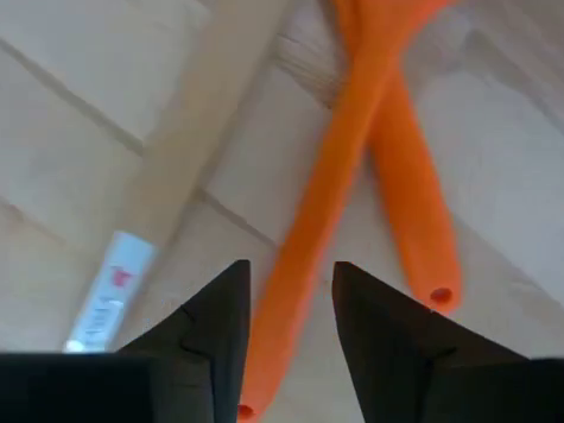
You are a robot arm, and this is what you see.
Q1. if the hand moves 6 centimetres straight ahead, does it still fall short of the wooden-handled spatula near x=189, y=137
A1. no

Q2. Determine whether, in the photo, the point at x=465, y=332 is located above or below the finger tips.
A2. below

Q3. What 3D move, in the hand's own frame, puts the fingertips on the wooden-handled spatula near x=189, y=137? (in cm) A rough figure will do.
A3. left: 3 centimetres, up: 4 centimetres, forward: 2 centimetres

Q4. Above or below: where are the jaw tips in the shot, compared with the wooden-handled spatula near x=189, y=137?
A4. below

